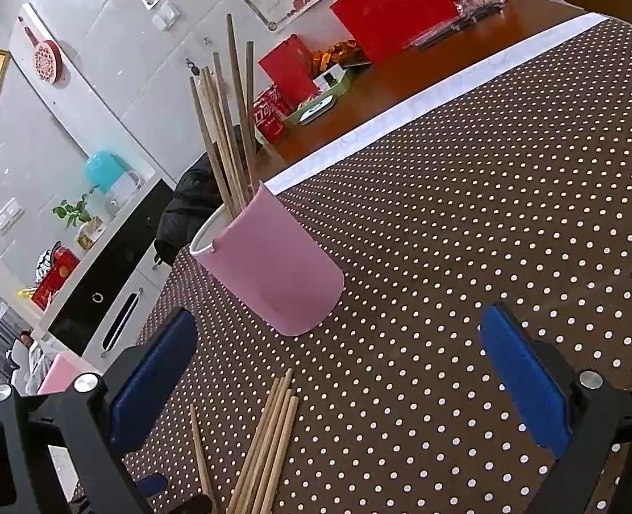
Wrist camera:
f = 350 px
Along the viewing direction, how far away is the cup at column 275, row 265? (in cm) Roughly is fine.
About 26 cm
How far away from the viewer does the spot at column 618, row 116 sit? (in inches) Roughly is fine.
About 7 in
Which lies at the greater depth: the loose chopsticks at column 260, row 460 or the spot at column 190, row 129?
The spot at column 190, row 129
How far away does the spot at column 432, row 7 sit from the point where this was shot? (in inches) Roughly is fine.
About 26 in
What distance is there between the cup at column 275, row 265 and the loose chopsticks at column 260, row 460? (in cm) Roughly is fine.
About 15 cm
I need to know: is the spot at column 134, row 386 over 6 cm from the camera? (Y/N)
Y
